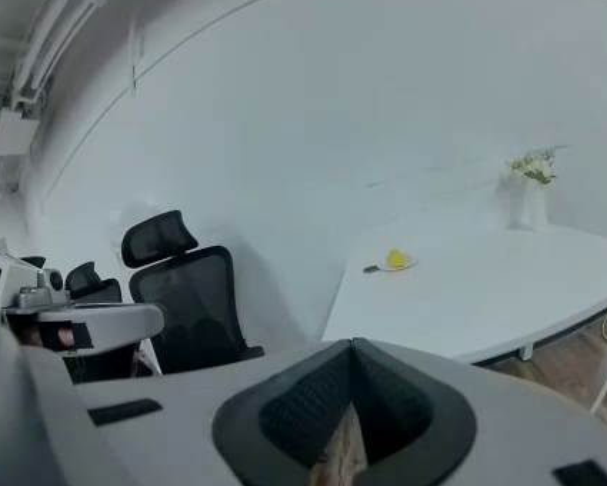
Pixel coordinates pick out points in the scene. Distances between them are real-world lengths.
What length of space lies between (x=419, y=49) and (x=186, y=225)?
4.640ft

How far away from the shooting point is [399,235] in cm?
83.5

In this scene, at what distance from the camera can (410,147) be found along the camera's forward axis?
733 mm

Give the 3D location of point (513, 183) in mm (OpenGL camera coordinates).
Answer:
(865, 250, -617)

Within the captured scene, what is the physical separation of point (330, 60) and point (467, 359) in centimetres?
108.7

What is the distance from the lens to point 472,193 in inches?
27.29

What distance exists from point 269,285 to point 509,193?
1.197 metres

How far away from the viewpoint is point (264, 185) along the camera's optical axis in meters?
0.963

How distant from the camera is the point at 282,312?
3.649ft

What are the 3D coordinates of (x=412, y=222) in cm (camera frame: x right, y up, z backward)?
(44.2, 8.5, -80.4)

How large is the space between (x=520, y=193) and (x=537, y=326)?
2.426 feet

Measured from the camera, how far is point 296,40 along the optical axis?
75.0 centimetres

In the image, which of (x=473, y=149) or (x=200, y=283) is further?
(x=200, y=283)

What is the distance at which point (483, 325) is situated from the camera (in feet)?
0.999

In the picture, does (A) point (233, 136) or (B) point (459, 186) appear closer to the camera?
(B) point (459, 186)

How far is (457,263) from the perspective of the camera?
57.6 centimetres

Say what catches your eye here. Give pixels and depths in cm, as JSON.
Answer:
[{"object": "white table", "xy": [509, 285], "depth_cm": 36.8}, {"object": "yellow corn cob", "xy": [396, 259], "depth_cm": 74.5}]

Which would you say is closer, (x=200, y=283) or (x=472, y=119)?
(x=472, y=119)
